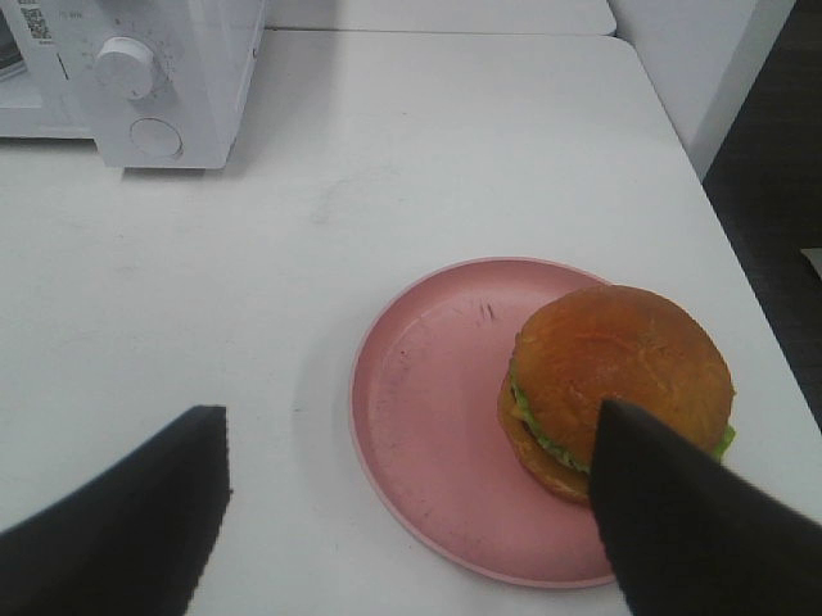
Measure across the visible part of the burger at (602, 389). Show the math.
Actual span ≈ 12.1 cm
Endpoints: (501, 425), (718, 350)
Span in pixels = √((718 − 501)² + (425 − 350)²) = 230 px
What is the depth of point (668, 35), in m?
0.615
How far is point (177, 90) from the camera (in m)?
0.453
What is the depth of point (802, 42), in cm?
225.4
